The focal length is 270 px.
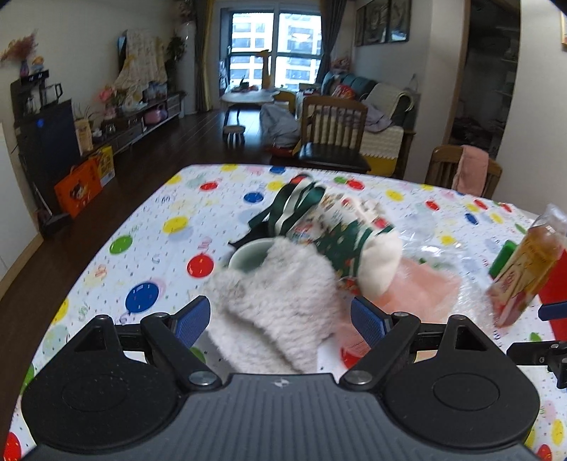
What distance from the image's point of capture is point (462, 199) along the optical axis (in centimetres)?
57.1

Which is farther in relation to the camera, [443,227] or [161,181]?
[161,181]

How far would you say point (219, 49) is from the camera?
374.4 cm

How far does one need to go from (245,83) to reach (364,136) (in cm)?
266.4

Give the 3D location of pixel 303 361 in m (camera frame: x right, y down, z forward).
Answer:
(0.019, 0.106, 0.207)

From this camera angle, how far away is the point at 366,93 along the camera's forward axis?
7.837 feet

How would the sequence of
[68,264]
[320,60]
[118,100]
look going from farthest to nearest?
[320,60], [118,100], [68,264]

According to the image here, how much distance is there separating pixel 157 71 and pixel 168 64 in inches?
16.28

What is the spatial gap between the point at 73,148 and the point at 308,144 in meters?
1.921

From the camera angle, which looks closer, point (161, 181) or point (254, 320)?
point (254, 320)

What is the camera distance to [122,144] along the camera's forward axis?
93.82 inches

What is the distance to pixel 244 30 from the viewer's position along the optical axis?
361.5cm

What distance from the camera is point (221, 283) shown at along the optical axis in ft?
0.724

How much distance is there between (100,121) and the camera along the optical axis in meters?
2.219

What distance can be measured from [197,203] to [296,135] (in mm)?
2059

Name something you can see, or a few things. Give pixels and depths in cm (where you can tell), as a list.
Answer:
- pale cup (247, 254): 28.1 cm
- dotted tablecloth (159, 248): 37.7 cm
- white fluffy cloth (276, 312): 20.4 cm
- pink mesh pouf (418, 287)
- Christmas-print stocking (340, 231): 25.3 cm

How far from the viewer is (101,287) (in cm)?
30.3

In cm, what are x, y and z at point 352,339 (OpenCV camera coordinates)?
(7.2, 10.4, 24.7)
